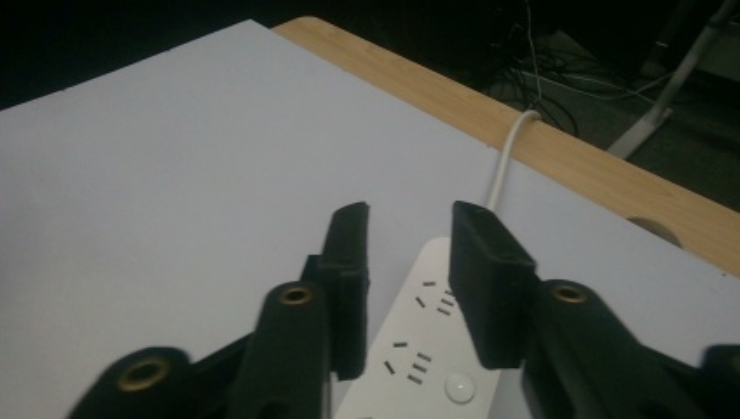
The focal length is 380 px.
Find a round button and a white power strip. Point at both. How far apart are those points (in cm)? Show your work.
Round button: pixel (458, 384), depth ~ 19.1 cm
White power strip: pixel (424, 379), depth ~ 19.3 cm
Gap across the image ~ 1.7 cm
Depth gap = 19.3 - 19.1 = 0.2 cm
Distance = sqrt(gap across the image**2 + depth gap**2) = sqrt(1.7**2 + 0.2**2) = 1.7 cm
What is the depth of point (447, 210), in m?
0.309
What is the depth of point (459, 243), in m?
0.089
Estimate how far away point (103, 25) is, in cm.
53.7
